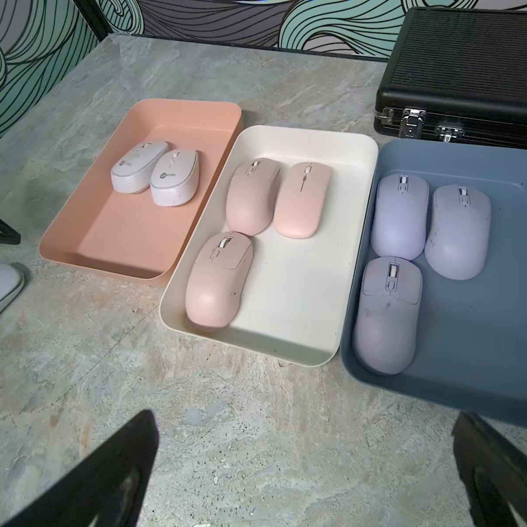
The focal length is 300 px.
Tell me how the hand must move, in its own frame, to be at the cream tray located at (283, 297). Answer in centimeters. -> 2.0 cm to the left; 9.6 cm down; 22.0 cm forward.
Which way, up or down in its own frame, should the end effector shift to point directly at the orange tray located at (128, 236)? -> Down.
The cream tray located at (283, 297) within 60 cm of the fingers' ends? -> Yes.
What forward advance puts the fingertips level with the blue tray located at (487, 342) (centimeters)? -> 16.3 cm.
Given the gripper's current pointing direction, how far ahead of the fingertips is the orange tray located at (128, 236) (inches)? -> 12.1 in.
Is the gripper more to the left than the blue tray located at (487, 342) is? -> Yes.
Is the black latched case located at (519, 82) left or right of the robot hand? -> Right.
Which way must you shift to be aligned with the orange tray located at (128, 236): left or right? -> Left.
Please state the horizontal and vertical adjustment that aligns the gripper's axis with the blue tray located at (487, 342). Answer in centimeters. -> 18.0 cm to the right; 10.6 cm down.
